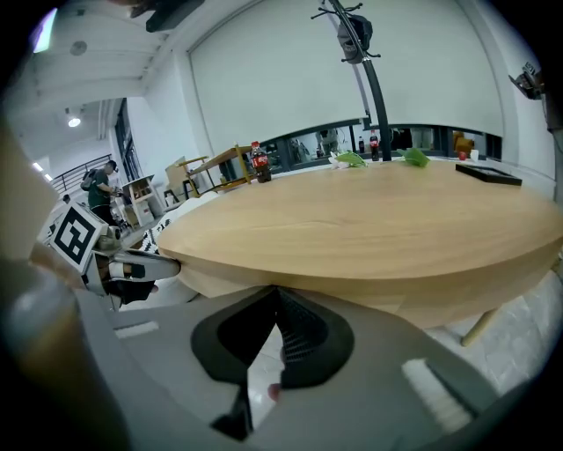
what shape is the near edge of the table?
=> The near edge looks curved and rounded.
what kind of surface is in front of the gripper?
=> It's a light wood tabletop in a bright, white-walled room.
Distance of the tabletop at (378, 233) from the lens? Reply in plain English.
=> 8.4 centimetres, roughly.
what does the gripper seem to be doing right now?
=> Facing the table, task unclear
